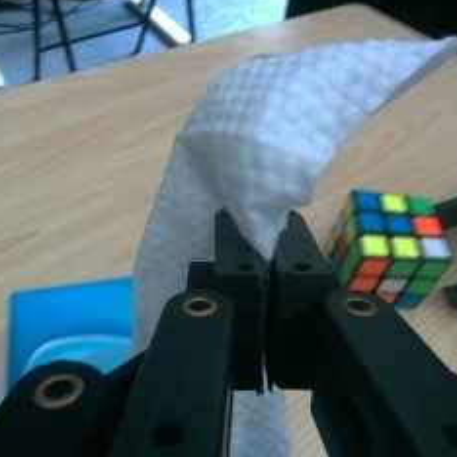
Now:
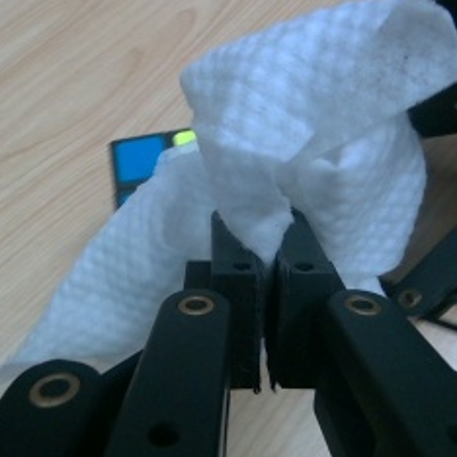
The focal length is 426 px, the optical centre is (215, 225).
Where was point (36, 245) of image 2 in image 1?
hidden
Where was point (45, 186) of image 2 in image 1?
hidden
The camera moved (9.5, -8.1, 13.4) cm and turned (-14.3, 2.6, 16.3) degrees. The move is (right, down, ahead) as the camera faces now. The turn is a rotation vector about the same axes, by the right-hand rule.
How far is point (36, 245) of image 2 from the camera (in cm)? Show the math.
Match in image 1: hidden, so can't triangulate
Depth by eye ≈ 18.2 cm
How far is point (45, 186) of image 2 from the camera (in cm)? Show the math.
Match in image 1: hidden, so can't triangulate
Depth by eye ≈ 19.5 cm
